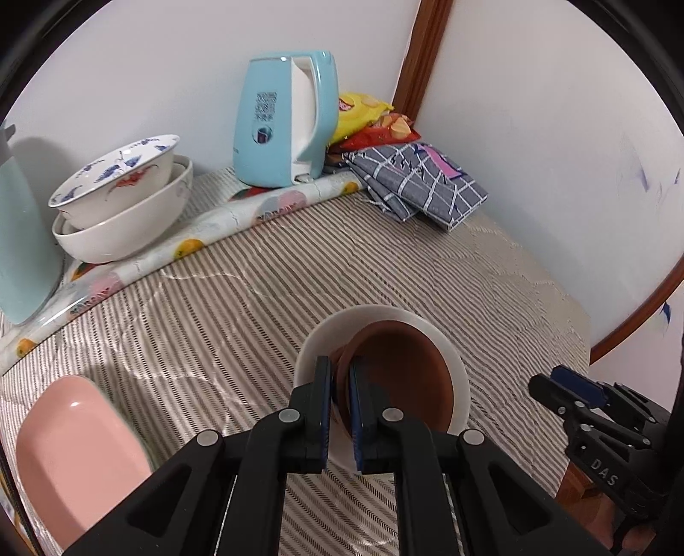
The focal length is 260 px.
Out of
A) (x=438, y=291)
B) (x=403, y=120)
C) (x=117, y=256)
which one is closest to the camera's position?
(x=117, y=256)

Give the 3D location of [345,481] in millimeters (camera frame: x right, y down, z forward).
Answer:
(5, 138, 162)

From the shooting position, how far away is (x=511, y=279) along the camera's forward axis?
36.0 centimetres

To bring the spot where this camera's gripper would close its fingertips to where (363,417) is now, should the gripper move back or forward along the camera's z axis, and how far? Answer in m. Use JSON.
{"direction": "back", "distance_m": 0.053}

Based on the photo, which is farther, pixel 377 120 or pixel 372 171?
pixel 377 120

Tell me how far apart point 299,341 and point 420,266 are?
185 millimetres

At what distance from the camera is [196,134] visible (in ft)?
1.037

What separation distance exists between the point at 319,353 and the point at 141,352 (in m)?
0.167

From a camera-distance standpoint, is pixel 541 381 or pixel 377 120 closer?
pixel 541 381

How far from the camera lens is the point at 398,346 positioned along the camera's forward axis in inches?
5.44

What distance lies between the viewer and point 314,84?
0.227m

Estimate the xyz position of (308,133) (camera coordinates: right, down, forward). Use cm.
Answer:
(-4.0, -21.8, 29.9)

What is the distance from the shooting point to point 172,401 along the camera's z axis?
0.170 m

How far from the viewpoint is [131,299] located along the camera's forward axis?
212 millimetres

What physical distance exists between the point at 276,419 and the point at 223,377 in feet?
0.470

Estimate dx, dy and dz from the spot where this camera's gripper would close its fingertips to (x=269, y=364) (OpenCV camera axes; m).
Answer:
(-0.057, 0.021, 0.080)

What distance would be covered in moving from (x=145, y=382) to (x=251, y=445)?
0.588 feet

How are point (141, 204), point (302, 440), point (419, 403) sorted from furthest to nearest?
point (141, 204) → point (419, 403) → point (302, 440)

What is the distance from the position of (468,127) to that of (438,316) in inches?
21.33

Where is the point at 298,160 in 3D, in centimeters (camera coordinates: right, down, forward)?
(-5.3, -18.4, 31.6)

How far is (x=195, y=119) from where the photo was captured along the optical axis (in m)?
0.294

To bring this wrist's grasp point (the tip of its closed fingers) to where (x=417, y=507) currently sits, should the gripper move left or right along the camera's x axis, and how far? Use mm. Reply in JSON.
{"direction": "right", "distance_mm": 18}

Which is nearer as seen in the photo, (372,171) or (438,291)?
(438,291)

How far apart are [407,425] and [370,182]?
0.363 m

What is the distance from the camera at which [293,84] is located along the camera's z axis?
247 mm

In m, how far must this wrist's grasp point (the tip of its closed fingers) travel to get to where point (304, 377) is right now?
0.031

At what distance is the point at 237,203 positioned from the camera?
0.968 ft
